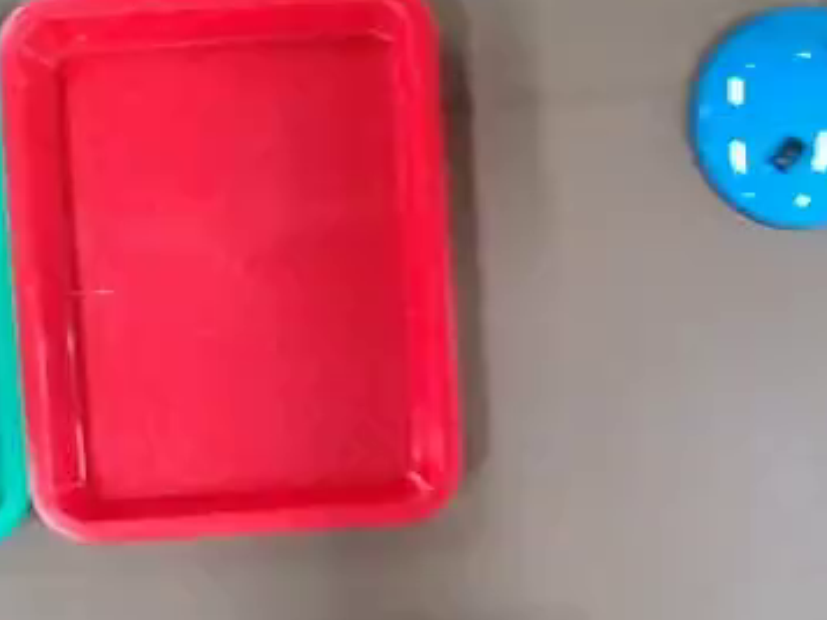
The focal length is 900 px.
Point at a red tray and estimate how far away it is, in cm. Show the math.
Location: (226, 159)
Endpoints: (18, 271), (447, 246)
Apparent span = √((447 − 18)² + (271 − 246)²) = 430 px
True span ≈ 26.0 cm
Distance = focal length × true span / apparent span = 900 × 26.0 / 430 = 54.4 cm
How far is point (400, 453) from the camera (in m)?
0.58
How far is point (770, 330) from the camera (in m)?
0.58
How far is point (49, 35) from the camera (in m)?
0.54
